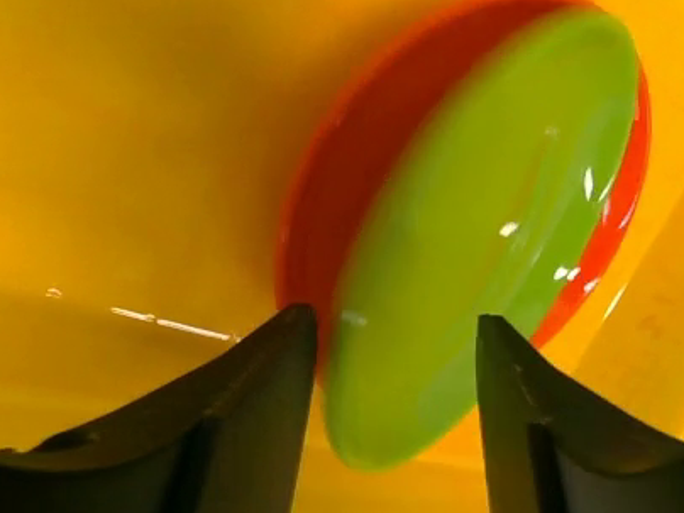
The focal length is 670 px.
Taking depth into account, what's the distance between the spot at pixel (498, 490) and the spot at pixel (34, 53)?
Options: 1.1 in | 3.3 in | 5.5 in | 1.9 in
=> 5.5 in
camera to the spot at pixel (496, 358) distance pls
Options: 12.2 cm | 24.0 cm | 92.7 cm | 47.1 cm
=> 12.2 cm
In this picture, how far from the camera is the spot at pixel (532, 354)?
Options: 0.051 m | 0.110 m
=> 0.110 m
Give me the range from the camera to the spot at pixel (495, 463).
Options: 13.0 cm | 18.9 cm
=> 13.0 cm
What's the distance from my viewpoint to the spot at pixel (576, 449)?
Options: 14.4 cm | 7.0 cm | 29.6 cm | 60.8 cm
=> 7.0 cm
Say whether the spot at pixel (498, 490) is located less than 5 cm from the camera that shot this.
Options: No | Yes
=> No
